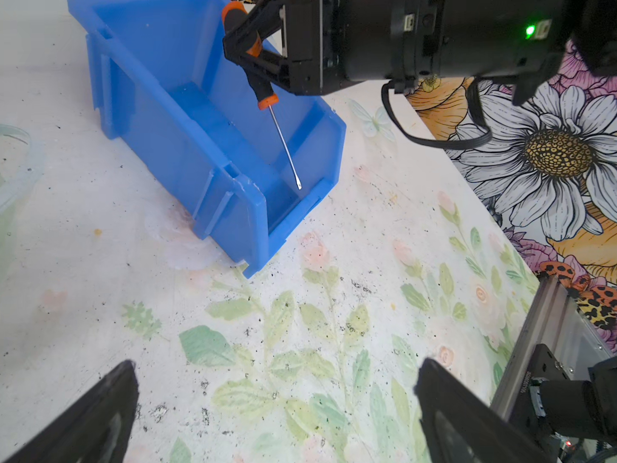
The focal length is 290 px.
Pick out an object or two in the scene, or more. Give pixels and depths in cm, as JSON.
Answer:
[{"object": "bin", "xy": [145, 115], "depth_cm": 23.2}, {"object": "screwdriver", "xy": [267, 101], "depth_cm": 24.4}]

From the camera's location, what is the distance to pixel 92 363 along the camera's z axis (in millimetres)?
209

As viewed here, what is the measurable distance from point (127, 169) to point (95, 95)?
2.72 inches

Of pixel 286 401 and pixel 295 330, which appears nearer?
pixel 286 401

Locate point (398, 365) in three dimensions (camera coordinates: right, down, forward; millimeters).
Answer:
(105, 148, 363)

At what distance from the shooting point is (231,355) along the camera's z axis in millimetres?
266

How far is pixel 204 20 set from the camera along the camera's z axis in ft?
0.966

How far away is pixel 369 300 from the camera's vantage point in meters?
0.379

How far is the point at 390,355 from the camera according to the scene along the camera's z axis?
0.362 meters

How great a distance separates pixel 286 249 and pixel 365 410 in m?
0.179

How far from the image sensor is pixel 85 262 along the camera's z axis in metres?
0.230

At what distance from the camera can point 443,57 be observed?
0.172 m

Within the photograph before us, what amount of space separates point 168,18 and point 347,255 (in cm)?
32.0

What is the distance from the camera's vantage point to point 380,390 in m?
0.336

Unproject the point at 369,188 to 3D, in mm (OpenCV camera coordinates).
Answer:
(95, -65, 470)

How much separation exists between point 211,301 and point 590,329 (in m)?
0.758

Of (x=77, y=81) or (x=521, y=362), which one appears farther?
(x=521, y=362)

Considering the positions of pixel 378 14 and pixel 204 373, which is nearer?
pixel 378 14
